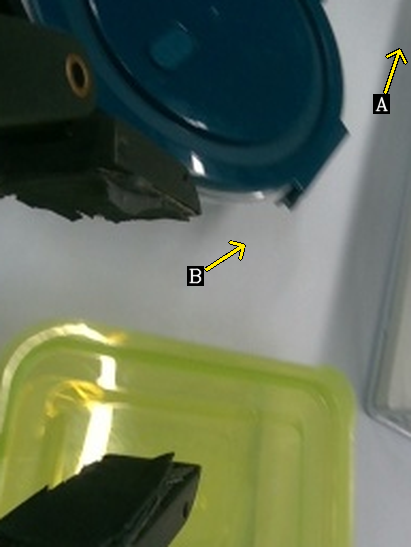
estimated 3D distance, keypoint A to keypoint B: 10.2 inches.
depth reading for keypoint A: 15.7 inches.
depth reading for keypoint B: 10.4 inches.
